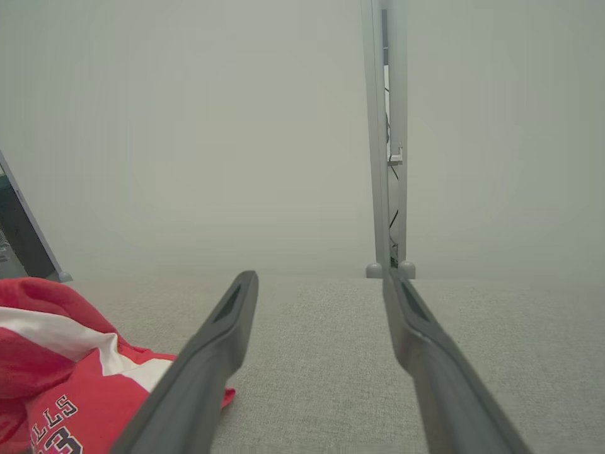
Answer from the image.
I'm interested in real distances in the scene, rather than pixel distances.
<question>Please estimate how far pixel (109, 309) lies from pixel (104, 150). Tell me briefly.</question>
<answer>It comes to 49.7 cm.</answer>
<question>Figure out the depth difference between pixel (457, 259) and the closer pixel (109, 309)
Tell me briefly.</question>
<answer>About 23.1 cm further away.</answer>
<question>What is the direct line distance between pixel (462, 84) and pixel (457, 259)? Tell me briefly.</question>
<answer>It comes to 36.0 cm.</answer>
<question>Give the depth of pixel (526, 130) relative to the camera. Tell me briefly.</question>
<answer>It's about 56.4 cm away.</answer>
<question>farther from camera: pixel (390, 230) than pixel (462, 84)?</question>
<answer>yep</answer>
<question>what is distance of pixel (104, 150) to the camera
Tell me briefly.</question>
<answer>Looks like 78.9 cm.</answer>
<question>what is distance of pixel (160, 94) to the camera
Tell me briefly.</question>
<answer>The depth is 70.8 cm.</answer>
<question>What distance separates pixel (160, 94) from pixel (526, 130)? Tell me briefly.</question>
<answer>Roughly 74.7 cm.</answer>
